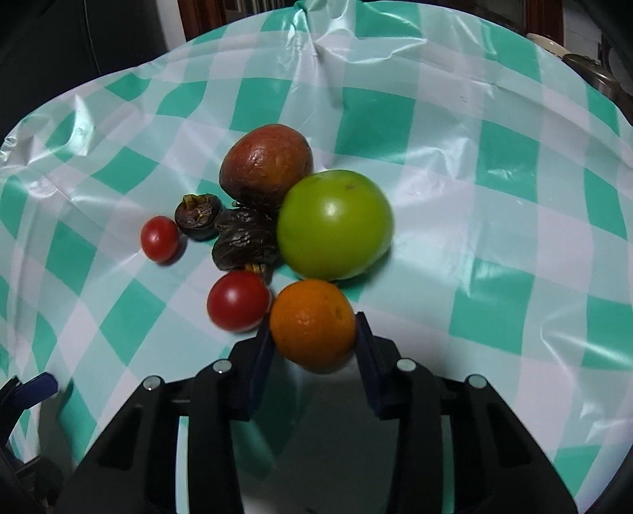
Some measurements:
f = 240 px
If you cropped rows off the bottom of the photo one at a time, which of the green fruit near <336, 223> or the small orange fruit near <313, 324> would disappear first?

the small orange fruit

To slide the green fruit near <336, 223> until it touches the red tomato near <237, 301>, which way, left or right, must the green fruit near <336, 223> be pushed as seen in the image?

left

